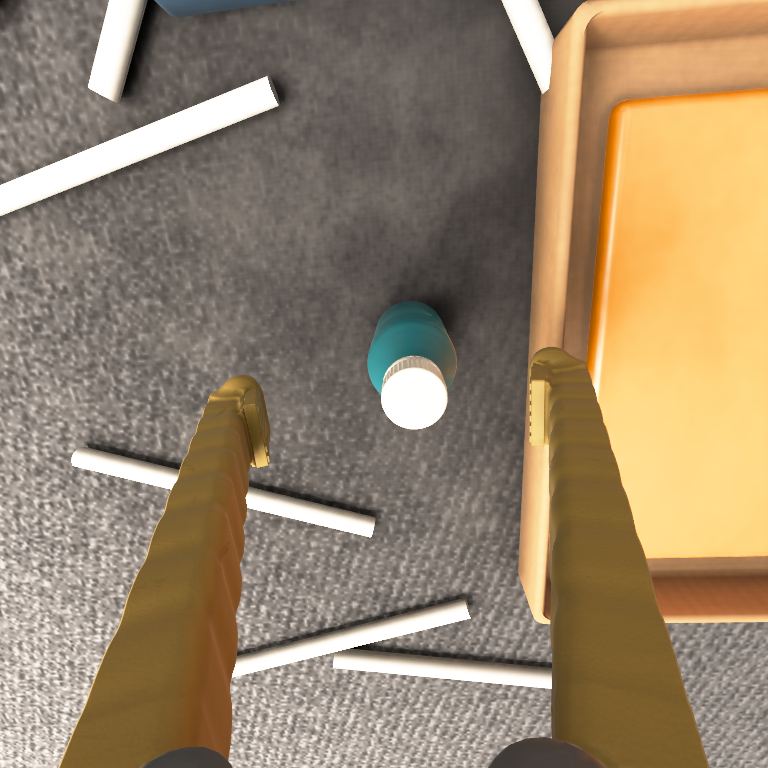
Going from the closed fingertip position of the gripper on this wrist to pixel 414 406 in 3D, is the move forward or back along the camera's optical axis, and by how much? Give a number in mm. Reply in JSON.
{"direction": "back", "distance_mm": 57}

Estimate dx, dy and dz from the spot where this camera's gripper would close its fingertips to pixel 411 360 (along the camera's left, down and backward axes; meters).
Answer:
(-0.006, -0.017, 0.050)

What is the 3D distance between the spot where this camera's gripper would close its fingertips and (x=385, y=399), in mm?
57

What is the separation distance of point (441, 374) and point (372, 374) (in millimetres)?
44

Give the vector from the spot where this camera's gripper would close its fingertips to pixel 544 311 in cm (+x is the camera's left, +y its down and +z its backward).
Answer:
(-9.1, -5.1, -2.5)

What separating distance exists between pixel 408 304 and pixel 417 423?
11.5cm

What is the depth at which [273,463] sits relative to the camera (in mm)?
338

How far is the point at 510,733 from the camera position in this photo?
425mm

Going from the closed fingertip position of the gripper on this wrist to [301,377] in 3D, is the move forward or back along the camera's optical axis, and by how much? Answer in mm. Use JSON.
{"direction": "forward", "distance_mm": 81}

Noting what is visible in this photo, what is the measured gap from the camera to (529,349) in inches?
11.56

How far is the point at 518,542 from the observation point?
0.35 meters

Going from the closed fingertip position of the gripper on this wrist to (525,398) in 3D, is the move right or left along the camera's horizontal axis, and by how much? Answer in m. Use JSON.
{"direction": "right", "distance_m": 0.098}

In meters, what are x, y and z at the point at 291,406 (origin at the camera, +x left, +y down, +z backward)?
(0.070, 0.017, -0.322)

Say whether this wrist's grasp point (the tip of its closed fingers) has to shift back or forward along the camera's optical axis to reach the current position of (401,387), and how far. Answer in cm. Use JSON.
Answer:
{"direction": "back", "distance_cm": 5.9}

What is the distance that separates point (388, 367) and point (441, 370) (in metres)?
0.03

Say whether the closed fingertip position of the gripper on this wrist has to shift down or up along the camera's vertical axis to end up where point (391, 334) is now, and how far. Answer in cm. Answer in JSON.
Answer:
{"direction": "up", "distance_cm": 3.1}

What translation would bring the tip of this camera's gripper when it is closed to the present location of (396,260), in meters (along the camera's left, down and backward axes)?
(-0.002, -0.090, -0.051)

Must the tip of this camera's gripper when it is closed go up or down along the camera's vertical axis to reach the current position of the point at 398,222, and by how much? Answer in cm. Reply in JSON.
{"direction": "up", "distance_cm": 11.2}

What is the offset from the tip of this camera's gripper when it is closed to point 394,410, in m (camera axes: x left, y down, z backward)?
(0.002, 0.005, 0.056)

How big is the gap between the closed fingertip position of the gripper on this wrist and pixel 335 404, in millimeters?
97
